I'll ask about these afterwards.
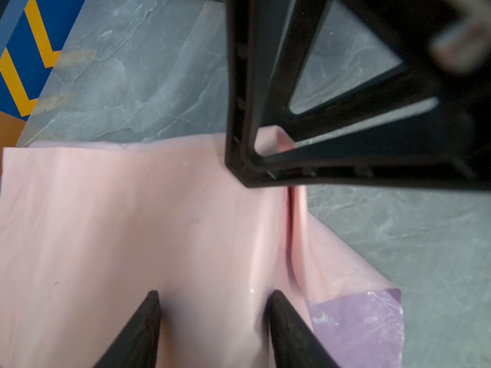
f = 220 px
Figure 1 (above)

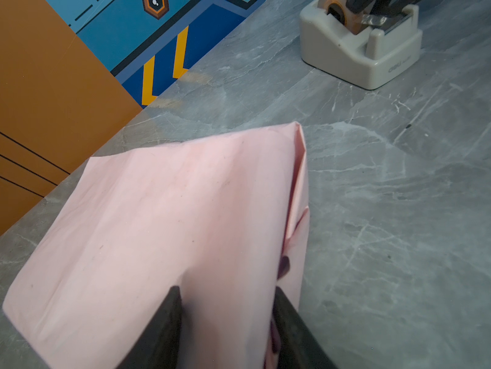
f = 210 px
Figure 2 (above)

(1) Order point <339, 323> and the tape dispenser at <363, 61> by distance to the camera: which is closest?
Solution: Point <339, 323>
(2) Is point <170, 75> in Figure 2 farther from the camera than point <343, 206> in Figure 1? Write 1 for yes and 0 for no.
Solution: 1
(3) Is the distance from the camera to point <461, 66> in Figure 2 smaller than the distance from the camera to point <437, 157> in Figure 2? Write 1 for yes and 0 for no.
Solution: 0
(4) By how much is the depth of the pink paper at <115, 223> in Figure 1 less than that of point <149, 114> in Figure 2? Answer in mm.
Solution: 268 millimetres
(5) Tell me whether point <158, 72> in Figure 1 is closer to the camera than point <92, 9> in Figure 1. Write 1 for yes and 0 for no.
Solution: 1
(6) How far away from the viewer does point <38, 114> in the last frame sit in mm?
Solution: 327 millimetres
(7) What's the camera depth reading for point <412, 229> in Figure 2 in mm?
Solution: 142 millimetres
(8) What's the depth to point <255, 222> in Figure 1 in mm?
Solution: 87 millimetres
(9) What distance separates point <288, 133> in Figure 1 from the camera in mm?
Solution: 104 millimetres
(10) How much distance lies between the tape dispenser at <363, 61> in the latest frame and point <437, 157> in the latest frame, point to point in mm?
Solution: 99 millimetres
